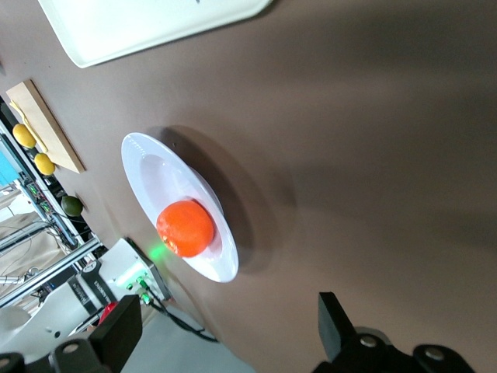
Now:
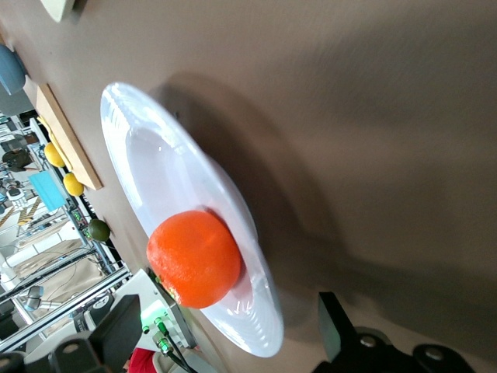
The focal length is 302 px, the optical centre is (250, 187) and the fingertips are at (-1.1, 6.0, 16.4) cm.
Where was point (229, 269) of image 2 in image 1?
[207, 235]
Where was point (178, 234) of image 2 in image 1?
[178, 215]
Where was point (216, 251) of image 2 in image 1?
[200, 224]
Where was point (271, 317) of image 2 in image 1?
[232, 256]
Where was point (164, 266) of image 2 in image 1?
[170, 234]
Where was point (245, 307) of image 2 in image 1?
[216, 255]
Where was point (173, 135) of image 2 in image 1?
[173, 160]
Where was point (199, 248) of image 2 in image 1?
[190, 222]
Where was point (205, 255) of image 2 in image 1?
[194, 226]
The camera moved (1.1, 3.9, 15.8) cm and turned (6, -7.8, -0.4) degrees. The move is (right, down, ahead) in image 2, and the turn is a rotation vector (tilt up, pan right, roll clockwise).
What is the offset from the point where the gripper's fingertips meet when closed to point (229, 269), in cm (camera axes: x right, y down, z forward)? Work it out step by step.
In image 1: (207, 235)
Lens distortion: small
Without the rotation = (207, 235) rotated by (-6, 7.8, 0.4) degrees = (247, 267)
Disparity in x = 247 - 229 = 18 px
Pixels from centre = 247 - 250 = -3 px
Depth = (focal length * move right - pixels from centre * move ahead) / disparity = (302 * 1.1 - (-3) * 15.8) / 18 = (332.2 - (-47.4)) / 18 = 379.6 / 18 = 21.1 cm
Right of the camera = (x - centre x) * depth / focal length = (229 - 250) * 21.1 / 302 = -1.5 cm
Down from the camera = (y - centre y) * depth / focal length = (269 - 187) * 21.1 / 302 = 5.7 cm
From the fingertips = (right, down, depth) - fingertips = (-1.5, 5.7, 21.1) - (-1.1, 6.0, 16.4) = (-0.4, -0.3, 4.7) cm
Between the fingers? no
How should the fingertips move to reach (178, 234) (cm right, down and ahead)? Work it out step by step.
In image 1: (178, 215)
Lens distortion: small
Without the rotation = (178, 215) rotated by (-6, 7.8, 0.4) degrees = (219, 246)
Disparity in x = 219 - 178 = 41 px
Pixels from centre = 219 - 250 = -31 px
Depth = (focal length * move right - pixels from centre * move ahead) / disparity = (302 * 1.1 - (-31) * 15.8) / 41 = (332.2 - (-489.8)) / 41 = 822 / 41 = 20.0 cm
Right of the camera = (x - centre x) * depth / focal length = (178 - 250) * 20.0 / 302 = -4.8 cm
Down from the camera = (y - centre y) * depth / focal length = (234 - 187) * 20.0 / 302 = 3.1 cm
From the fingertips = (right, down, depth) - fingertips = (-4.8, 3.1, 20.0) - (-1.1, 6.0, 16.4) = (-3.7, -2.9, 3.6) cm
Between the fingers? no
